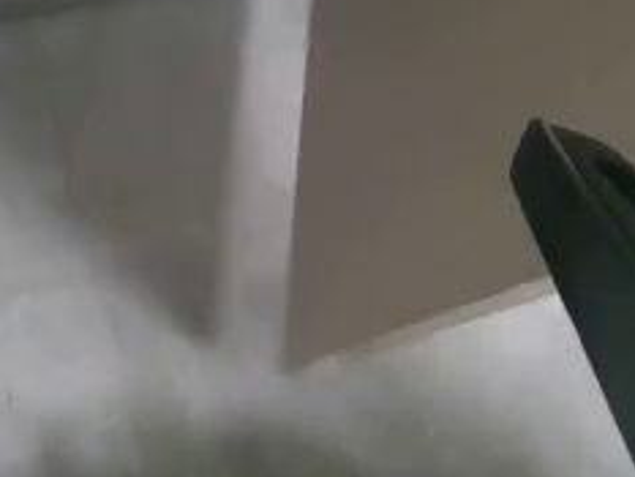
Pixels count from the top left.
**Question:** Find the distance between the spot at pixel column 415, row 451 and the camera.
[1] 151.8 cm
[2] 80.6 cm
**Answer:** [2] 80.6 cm

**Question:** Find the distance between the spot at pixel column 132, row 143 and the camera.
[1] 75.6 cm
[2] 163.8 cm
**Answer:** [1] 75.6 cm

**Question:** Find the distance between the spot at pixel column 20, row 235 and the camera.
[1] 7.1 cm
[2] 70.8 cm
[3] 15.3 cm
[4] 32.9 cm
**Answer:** [2] 70.8 cm

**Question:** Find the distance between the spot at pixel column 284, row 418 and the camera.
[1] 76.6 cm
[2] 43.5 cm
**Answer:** [1] 76.6 cm

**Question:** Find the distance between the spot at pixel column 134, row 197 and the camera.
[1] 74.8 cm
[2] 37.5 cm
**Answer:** [1] 74.8 cm

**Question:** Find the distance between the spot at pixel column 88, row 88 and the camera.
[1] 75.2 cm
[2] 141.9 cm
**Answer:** [1] 75.2 cm

